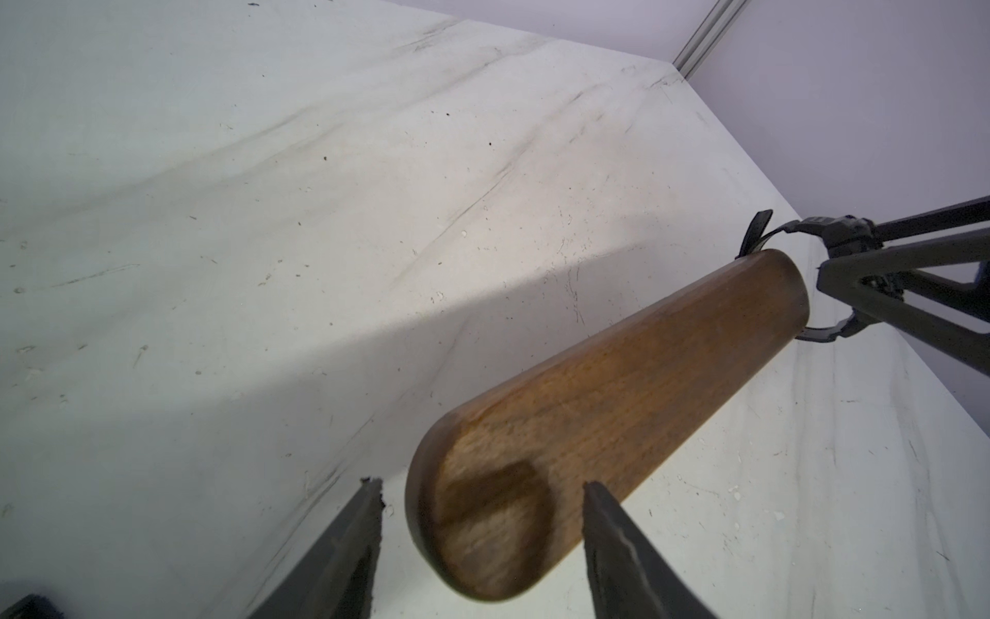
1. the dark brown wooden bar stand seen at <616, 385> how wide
Approximately 52mm.
